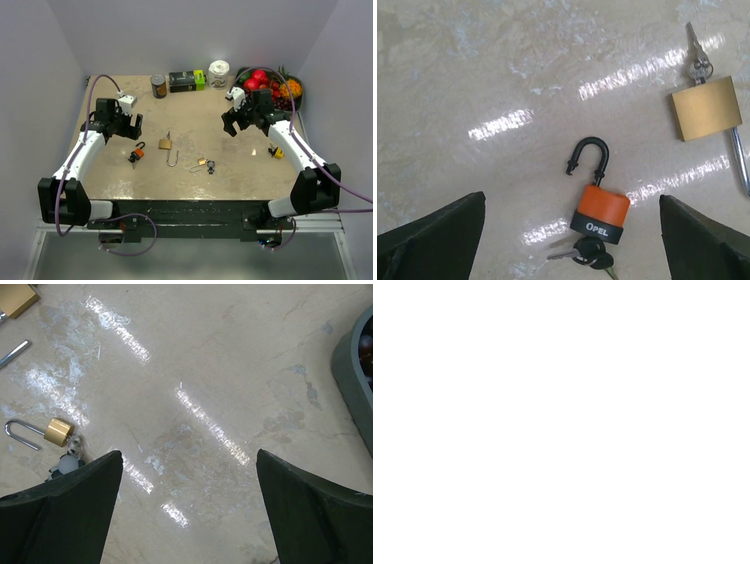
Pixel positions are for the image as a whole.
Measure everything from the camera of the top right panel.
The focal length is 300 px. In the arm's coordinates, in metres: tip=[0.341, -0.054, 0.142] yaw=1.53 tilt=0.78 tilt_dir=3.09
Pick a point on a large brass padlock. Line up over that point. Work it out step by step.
Large brass padlock: pixel (707, 107)
Going straight down, the gripper lands at: (575, 170)
Gap right in the picture ≈ 0.115 m
Gap up in the picture ≈ 0.057 m
Picture right, in the arm's axes = (cos(yaw), sin(yaw)) = (cos(1.53), sin(1.53)) = (0.041, 0.999)
Picture up, in the arm's axes = (-sin(yaw), cos(yaw)) = (-0.999, 0.041)
Move = gap right × picture right + gap up × picture up = 0.115 × (0.041, 0.999) + 0.057 × (-0.999, 0.041) = (-0.052, 0.117) m
Target = tip + move = (0.341, -0.054) + (-0.052, 0.117) = (0.289, 0.063) m
Length of the move = √((-0.052)² + 0.117²) = 0.128 m
Already lined up (within 0.02 m)? 0.128 ≥ 0.02, so no
